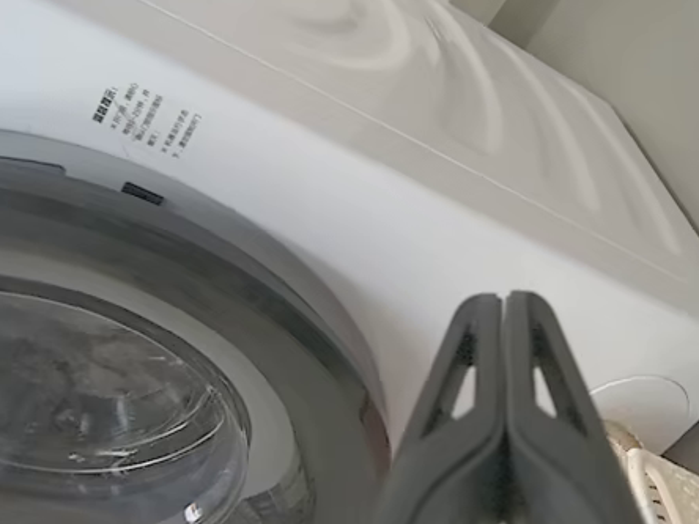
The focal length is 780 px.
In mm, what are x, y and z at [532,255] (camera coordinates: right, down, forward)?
(113, -4, 473)

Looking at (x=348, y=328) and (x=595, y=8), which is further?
(x=595, y=8)

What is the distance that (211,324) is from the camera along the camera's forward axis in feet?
1.476

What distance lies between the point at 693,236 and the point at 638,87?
0.322 m

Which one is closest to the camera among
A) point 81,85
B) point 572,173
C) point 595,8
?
point 81,85

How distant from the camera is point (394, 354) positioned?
20.43 inches

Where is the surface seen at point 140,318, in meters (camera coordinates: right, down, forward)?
(-0.117, 0.032, 0.465)

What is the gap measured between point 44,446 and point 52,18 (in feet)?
1.152

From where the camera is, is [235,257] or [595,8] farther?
[595,8]

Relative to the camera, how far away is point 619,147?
753 mm

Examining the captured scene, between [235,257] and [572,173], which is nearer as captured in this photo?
[235,257]

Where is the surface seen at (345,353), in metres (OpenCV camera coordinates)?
(-0.002, 0.054, 0.467)

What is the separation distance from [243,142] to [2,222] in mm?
121

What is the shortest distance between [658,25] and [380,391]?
63.7 centimetres

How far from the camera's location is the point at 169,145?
42.7 centimetres

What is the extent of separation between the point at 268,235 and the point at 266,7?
0.167 m

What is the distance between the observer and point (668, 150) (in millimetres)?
793

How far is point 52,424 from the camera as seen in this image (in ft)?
1.974

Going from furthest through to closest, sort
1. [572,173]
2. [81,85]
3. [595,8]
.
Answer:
1. [595,8]
2. [572,173]
3. [81,85]

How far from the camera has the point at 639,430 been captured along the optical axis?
1.877ft

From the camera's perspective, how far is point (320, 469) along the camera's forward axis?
20.88 inches

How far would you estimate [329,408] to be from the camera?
1.608 feet

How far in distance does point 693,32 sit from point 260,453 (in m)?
0.658
